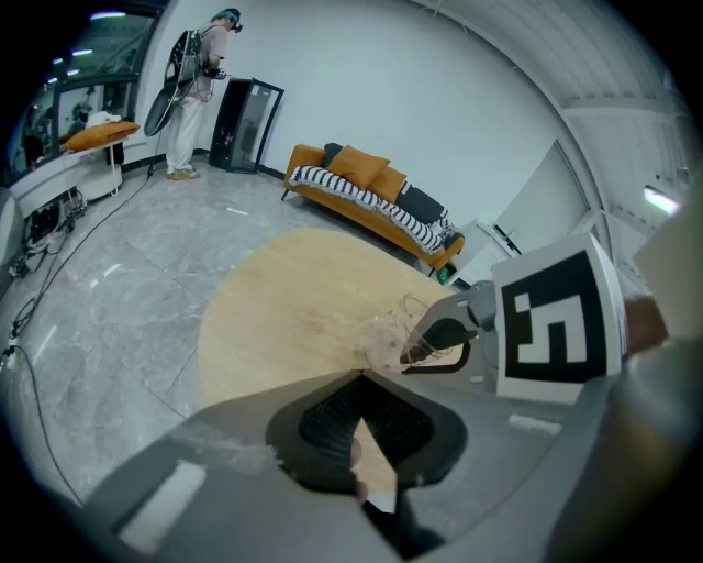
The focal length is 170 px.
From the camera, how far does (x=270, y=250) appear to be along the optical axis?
0.892ft

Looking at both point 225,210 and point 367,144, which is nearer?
point 225,210

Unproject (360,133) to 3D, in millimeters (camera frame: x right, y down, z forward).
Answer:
(54, -1512, 1319)

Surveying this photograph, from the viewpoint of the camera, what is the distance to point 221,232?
784 mm

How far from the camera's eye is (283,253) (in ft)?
0.923

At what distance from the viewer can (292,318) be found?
0.210m

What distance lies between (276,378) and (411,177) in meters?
1.950

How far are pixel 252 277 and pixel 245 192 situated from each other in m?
1.479

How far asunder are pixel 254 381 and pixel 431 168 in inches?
79.49

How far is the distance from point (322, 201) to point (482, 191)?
1.710 metres

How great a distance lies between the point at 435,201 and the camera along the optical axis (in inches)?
62.74

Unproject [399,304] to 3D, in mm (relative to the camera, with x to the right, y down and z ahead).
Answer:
(88, 38, 325)

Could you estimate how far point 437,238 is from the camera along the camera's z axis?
4.493 ft

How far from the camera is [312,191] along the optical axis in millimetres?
1201

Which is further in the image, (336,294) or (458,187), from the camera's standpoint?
(458,187)

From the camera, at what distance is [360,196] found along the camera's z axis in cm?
119.6

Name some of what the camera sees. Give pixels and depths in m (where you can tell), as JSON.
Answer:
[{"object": "tabletop", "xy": [287, 309], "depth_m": 0.215}, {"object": "orange sofa", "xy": [368, 192], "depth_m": 1.290}, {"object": "person", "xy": [200, 81]}, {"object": "cup", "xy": [394, 335]}]

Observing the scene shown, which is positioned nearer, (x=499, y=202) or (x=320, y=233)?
(x=320, y=233)
